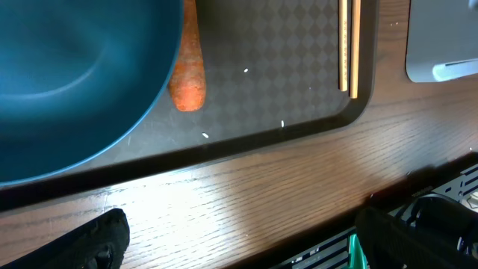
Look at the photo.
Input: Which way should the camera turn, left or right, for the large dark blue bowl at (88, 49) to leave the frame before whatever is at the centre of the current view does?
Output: Right.
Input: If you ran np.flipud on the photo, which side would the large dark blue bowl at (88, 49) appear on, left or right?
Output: Left.
